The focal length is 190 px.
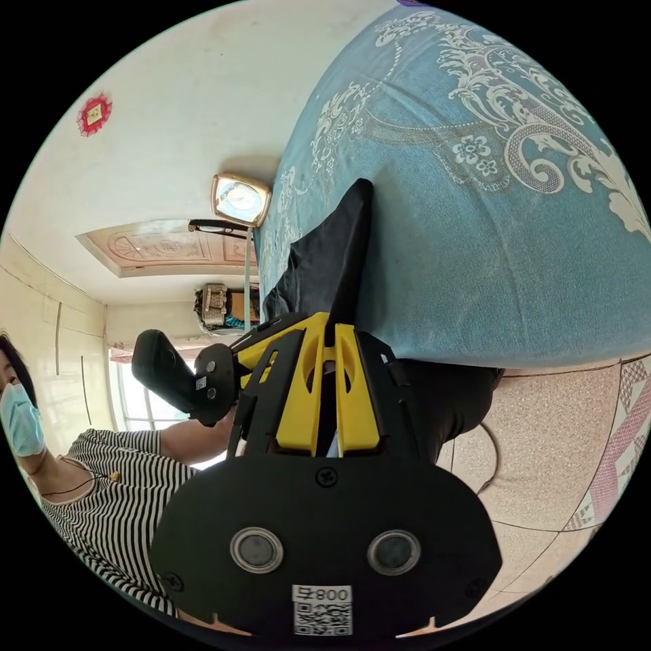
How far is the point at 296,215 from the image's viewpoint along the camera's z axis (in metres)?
0.39

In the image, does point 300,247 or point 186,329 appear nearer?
point 300,247

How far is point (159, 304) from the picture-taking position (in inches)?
72.99

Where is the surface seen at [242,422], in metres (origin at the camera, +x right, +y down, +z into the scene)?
(-0.033, 0.035, 0.064)

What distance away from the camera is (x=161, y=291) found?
5.242 ft

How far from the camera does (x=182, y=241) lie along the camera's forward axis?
1.03m

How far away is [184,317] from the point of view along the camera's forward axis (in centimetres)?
199.0

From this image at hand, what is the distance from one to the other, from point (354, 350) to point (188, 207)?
115.3 centimetres

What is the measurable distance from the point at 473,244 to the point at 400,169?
4.13 inches

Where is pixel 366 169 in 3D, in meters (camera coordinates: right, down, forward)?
(0.046, -0.187, 0.168)

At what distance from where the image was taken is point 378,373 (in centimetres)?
8.3

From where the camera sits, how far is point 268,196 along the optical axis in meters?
0.67

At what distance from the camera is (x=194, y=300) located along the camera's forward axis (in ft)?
6.70

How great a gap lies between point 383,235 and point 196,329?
2515 mm

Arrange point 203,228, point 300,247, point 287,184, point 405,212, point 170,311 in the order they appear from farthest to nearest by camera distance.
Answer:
point 170,311, point 203,228, point 287,184, point 300,247, point 405,212

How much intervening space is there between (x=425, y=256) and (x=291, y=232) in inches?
15.55

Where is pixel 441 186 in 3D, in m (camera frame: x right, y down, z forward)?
(0.081, -0.103, 0.095)

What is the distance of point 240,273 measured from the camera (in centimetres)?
162.3

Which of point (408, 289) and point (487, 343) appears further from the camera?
point (408, 289)

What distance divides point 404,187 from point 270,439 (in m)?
0.20

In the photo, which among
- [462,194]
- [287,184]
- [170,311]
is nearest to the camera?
[462,194]

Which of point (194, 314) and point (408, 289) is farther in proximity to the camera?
point (194, 314)

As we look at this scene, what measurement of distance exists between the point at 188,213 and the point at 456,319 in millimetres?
1221
